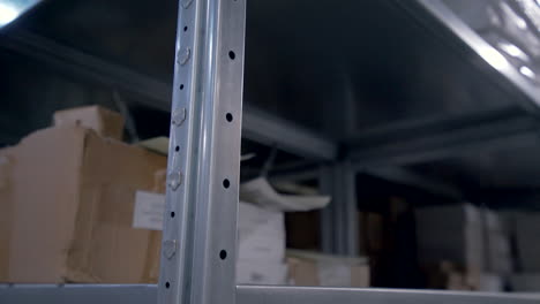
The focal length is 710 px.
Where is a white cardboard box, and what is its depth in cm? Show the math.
Pixel: (260, 234)
Edges: (248, 203), (270, 261)
Size in pixels = √((270 − 248)² + (261 − 203)²) = 62 px
Actual size ≈ 15.6 cm
Depth = focal length × actual size / size in pixels = 710 × 15.6 / 62 = 178.6 cm
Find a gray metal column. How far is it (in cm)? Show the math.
Pixel: (339, 210)
Edges: (338, 162), (340, 253)
Size in pixels = √((340 − 338)² + (253 − 162)²) = 91 px
Actual size ≈ 29.0 cm
Depth = focal length × actual size / size in pixels = 710 × 29.0 / 91 = 226.3 cm
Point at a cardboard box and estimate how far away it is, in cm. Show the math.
Pixel: (327, 270)
Edges: (289, 266), (369, 274)
Size in pixels = √((369 − 289)² + (274 − 266)²) = 80 px
Actual size ≈ 22.4 cm
Depth = focal length × actual size / size in pixels = 710 × 22.4 / 80 = 198.8 cm
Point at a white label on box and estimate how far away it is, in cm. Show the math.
Pixel: (148, 211)
Edges: (147, 228), (150, 192)
Size in pixels = √((150 − 147)² + (228 − 192)²) = 36 px
Actual size ≈ 7.3 cm
Depth = focal length × actual size / size in pixels = 710 × 7.3 / 36 = 144.0 cm
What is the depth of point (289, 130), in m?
2.125
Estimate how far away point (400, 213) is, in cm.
267.3
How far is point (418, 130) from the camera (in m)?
2.155
